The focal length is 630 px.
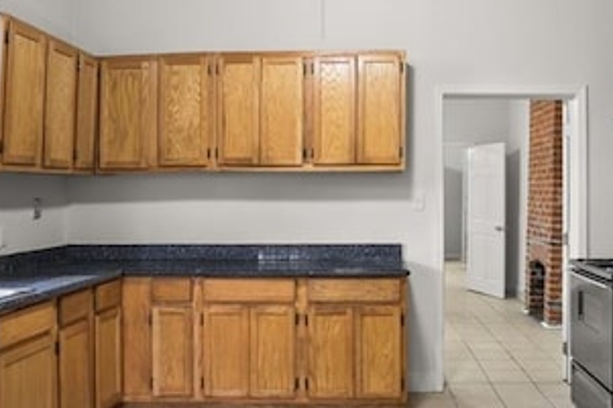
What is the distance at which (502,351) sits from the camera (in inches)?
213

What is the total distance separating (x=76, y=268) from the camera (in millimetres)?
4323

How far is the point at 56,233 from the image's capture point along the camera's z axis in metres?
4.62

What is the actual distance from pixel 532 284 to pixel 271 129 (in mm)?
4049

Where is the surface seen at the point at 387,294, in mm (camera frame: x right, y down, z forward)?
(514, 565, 3878)

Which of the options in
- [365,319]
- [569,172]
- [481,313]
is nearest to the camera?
[365,319]

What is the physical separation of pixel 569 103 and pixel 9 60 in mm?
3650

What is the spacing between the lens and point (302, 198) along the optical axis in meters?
4.58

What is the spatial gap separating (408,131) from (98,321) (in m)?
2.37

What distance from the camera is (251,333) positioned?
12.9 ft

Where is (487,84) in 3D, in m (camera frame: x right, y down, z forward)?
(1.31, -0.86, 4.46)

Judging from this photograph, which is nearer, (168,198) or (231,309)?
(231,309)

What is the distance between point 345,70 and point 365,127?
0.40 metres

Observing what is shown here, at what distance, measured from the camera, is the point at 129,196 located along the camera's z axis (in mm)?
4747

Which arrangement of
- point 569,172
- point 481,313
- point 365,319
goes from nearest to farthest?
point 365,319 < point 569,172 < point 481,313

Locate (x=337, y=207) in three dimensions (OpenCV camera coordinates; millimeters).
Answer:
(233, 25, 4563)

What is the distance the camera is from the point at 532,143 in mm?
7156

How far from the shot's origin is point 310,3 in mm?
4596

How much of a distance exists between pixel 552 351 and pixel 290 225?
267 centimetres

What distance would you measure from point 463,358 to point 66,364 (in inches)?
126

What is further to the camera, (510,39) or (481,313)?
(481,313)

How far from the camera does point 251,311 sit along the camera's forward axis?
3.95 m

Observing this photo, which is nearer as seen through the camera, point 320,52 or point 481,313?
point 320,52
